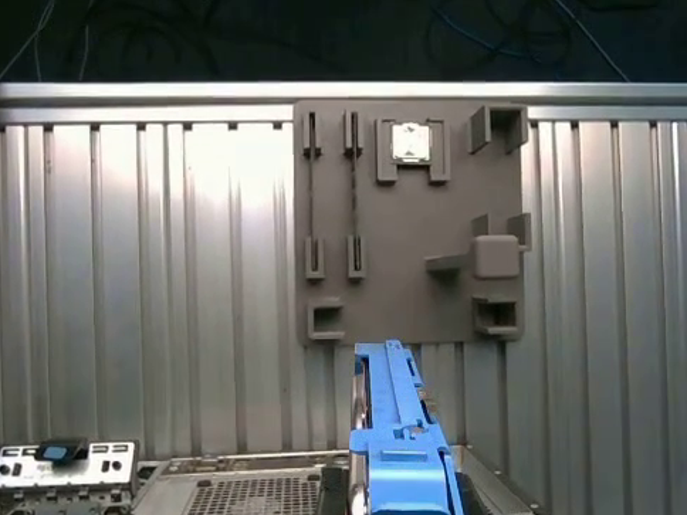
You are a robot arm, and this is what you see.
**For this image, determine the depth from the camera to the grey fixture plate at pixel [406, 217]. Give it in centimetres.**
about 50.3 centimetres

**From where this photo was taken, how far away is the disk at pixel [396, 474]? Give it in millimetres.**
about 110 millimetres

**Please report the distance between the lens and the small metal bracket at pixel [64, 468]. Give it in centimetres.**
about 35.4 centimetres

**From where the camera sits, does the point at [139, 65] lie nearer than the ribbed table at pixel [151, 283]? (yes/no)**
no

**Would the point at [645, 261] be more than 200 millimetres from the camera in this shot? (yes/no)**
yes

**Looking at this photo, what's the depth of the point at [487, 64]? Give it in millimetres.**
about 1366 millimetres

